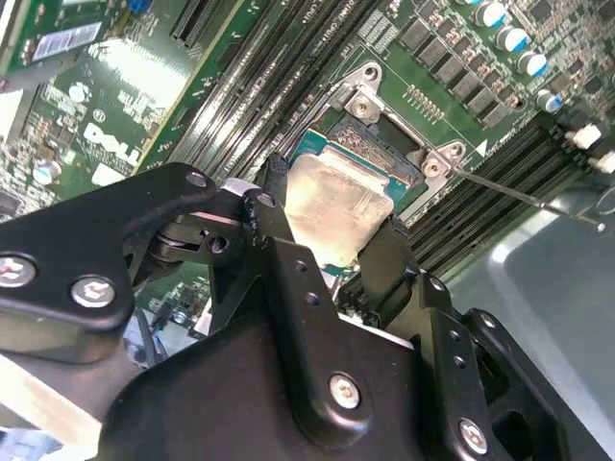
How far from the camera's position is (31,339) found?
5.5 centimetres

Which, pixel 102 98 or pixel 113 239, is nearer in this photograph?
pixel 113 239

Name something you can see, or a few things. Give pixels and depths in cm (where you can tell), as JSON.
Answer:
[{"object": "thin locking lever", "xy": [527, 197]}, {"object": "cpu", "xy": [335, 201], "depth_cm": 14.3}]

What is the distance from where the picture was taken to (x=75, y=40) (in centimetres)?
11.3

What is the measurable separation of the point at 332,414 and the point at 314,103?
0.14 meters

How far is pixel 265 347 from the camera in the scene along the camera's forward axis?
0.231ft

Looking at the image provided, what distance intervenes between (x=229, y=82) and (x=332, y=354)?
0.13m

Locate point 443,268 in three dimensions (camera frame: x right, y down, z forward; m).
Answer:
(0.080, 0.023, 0.220)

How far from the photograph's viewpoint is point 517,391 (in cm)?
9.3

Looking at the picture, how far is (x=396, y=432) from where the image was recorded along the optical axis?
6.7 centimetres

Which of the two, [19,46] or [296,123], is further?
[296,123]

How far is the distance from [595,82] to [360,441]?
18.2 cm

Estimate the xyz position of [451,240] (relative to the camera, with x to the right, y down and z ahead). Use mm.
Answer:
(80, 6, 209)

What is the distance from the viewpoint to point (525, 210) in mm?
198

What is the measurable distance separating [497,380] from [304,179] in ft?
0.28

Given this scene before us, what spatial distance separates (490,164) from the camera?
0.594 feet

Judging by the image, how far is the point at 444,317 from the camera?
0.10 meters

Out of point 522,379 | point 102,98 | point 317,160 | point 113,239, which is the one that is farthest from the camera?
point 102,98
